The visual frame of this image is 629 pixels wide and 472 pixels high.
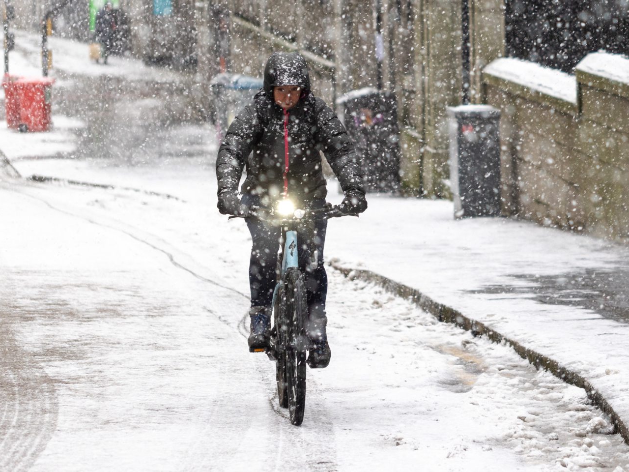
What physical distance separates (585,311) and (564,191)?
5054 mm

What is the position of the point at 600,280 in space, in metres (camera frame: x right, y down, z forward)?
(2.30, 0.35, 9.65)

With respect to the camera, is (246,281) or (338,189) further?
(338,189)

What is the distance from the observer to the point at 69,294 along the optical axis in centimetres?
974

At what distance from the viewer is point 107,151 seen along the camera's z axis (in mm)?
23330

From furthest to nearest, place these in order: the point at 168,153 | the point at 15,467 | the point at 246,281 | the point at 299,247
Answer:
the point at 168,153 → the point at 246,281 → the point at 299,247 → the point at 15,467

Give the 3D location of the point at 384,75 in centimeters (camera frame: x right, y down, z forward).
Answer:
(108, -248, 1857)

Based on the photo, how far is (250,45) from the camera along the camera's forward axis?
91.9 ft

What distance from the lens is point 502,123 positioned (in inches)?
580

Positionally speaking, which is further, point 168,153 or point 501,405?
point 168,153

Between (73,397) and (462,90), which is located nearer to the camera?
(73,397)

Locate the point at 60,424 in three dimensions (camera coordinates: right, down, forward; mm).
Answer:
(-1246, 923, 5878)

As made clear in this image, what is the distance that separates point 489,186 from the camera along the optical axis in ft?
48.2

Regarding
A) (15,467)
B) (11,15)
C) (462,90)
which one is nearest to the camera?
(15,467)

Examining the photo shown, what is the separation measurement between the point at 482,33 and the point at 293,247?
9.87 meters

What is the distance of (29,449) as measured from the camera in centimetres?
545

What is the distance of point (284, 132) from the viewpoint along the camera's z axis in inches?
241

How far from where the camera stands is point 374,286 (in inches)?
400

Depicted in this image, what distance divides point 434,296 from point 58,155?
574 inches

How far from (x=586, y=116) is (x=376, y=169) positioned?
5899mm

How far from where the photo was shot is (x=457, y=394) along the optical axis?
6.55 meters

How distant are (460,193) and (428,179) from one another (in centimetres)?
261

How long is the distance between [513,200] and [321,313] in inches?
344
